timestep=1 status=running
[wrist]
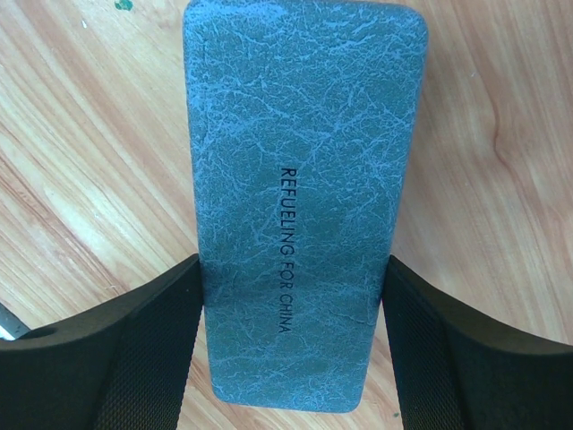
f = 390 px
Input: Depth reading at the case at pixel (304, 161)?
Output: ~11.3 centimeters
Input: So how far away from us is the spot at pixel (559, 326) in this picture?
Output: ~17.3 centimeters
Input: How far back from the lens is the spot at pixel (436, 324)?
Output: ~8.1 centimeters
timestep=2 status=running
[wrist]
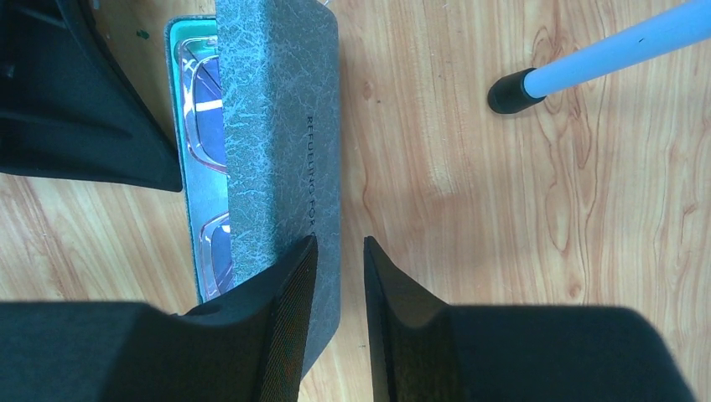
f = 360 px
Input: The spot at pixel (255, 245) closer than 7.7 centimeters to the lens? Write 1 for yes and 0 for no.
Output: 0
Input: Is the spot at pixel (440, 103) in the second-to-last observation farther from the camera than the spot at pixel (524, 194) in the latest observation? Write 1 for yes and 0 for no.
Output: 0
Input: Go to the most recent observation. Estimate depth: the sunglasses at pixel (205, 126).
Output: ~16.3 centimeters
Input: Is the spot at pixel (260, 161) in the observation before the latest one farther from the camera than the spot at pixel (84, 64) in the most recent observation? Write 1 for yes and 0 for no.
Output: 0
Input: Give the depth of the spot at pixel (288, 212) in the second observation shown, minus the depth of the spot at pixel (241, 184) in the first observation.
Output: 2.3 centimeters
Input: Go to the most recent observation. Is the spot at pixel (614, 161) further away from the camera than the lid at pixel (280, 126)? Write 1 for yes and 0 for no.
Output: 1
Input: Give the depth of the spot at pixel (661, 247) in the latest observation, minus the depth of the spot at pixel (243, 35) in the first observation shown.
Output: 12.7 centimeters
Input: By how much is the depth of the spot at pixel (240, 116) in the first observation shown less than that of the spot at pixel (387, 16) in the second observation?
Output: 7.6 centimeters
